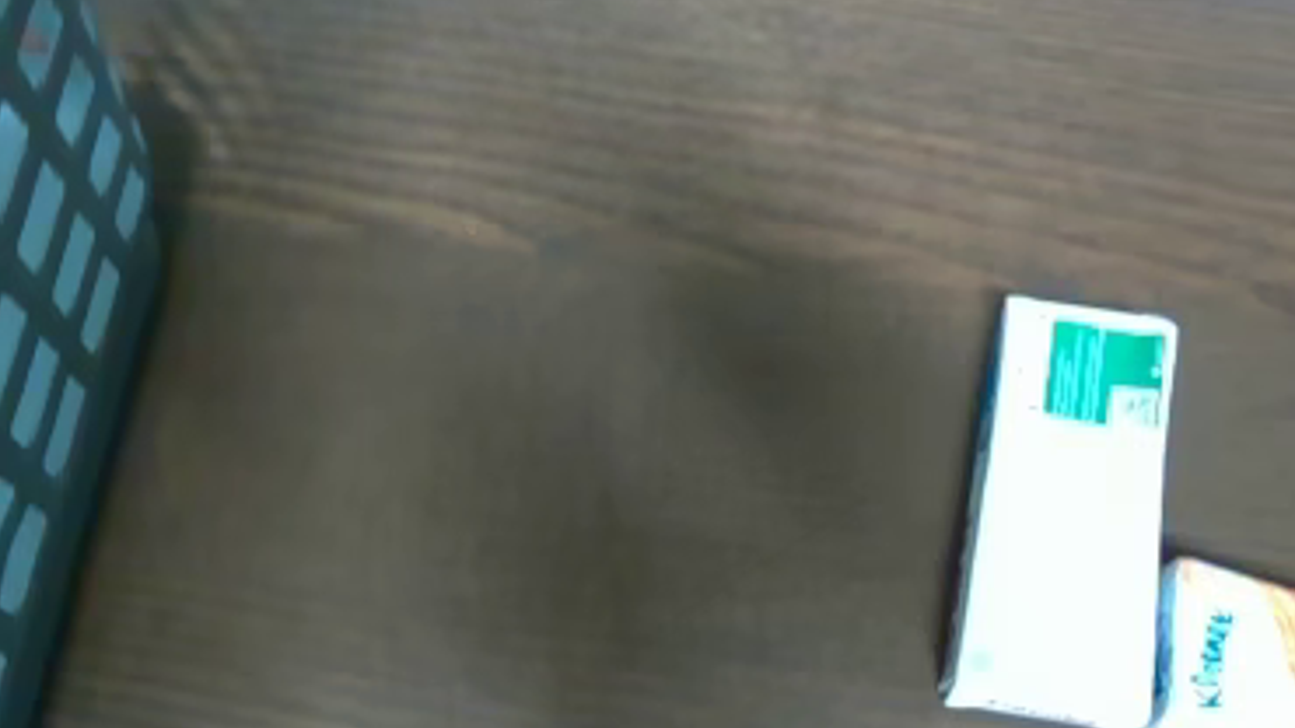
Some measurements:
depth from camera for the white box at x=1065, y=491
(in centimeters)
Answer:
32.0
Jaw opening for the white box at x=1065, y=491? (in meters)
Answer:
0.052
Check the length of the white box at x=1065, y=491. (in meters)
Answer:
0.121
